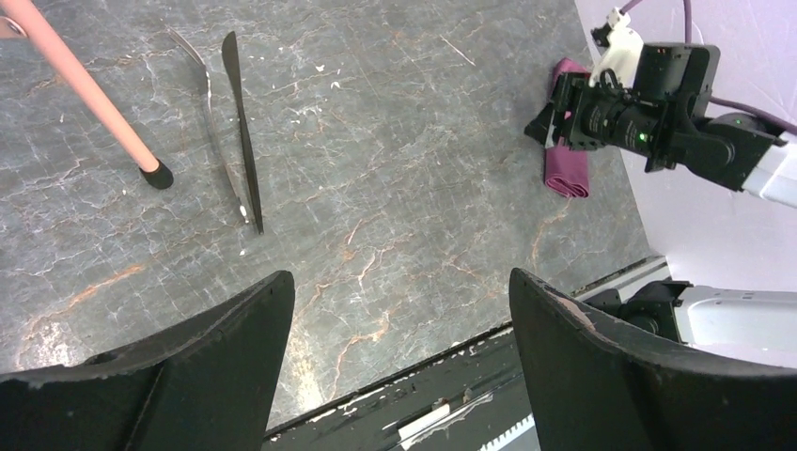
**hmm, the pink stand seen at column 28, row 25... left of my hand or right?
A. right
B. left**
B

**In the direction the fingers point, how far is the pink stand seen at column 28, row 25 ahead of the jaws?
A. 9 cm
B. 6 cm
C. 14 cm
D. 4 cm**
C

